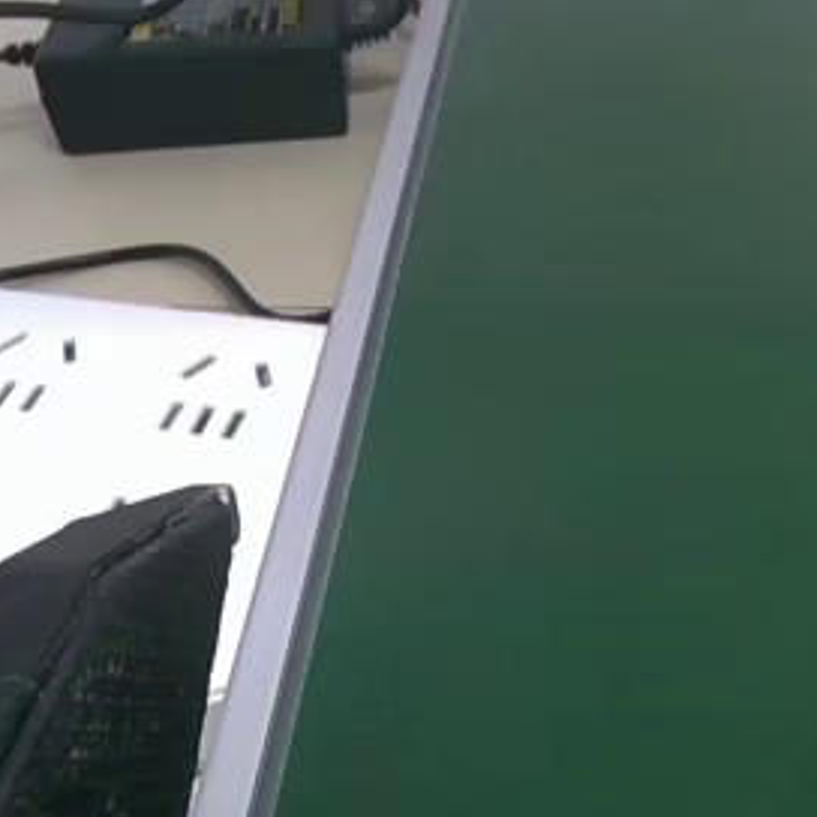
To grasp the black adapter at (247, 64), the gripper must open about 45 mm.
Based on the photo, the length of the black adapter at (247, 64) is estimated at 89 mm.
